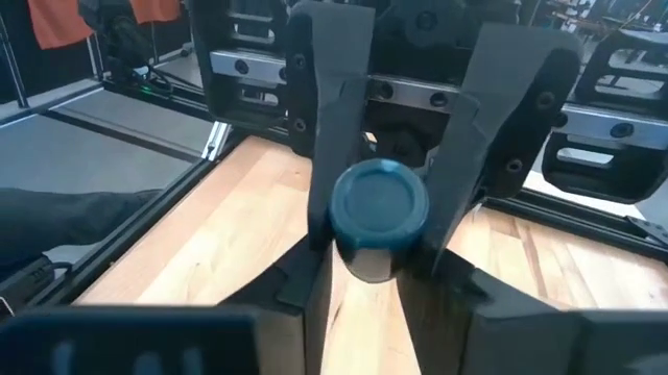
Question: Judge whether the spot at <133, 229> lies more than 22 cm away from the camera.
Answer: yes

